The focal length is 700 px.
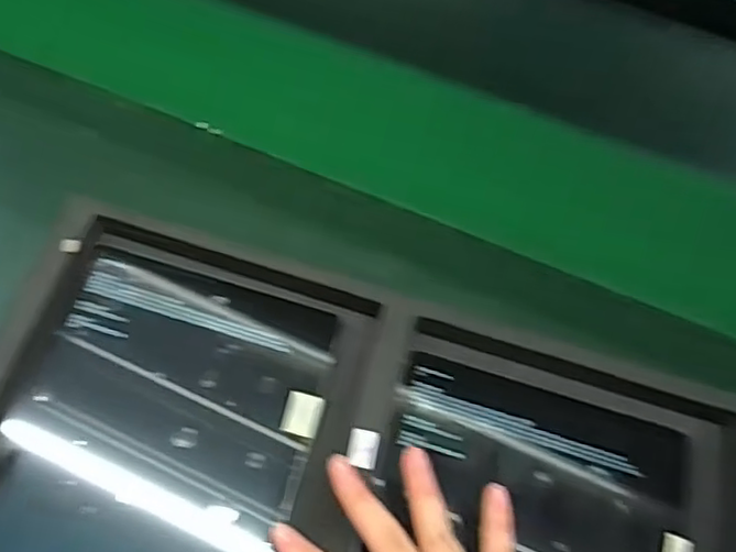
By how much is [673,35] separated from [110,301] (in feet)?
3.465

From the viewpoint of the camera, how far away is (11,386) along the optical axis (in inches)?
14.56

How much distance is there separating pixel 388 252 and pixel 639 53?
2.567 feet

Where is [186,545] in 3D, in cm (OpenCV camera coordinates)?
(-9.8, 14.3, 36.7)

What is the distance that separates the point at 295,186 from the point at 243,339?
8.11 inches

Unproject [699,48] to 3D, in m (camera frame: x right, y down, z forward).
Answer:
(0.512, -0.361, 1.167)

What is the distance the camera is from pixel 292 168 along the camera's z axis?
0.591m

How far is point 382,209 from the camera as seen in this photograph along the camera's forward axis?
594 mm

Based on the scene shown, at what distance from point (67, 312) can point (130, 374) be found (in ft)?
0.176

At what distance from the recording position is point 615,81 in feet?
3.917

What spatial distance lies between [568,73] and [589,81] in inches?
1.43

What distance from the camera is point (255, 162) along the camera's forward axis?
0.584 meters

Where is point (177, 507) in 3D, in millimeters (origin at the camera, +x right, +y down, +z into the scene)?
(-106, 126, 375)

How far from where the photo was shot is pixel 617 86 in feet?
3.920

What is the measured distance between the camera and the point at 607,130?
122.6 cm

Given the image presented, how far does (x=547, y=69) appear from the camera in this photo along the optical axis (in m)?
1.198

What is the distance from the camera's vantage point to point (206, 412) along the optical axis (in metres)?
0.396

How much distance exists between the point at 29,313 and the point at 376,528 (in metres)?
0.228
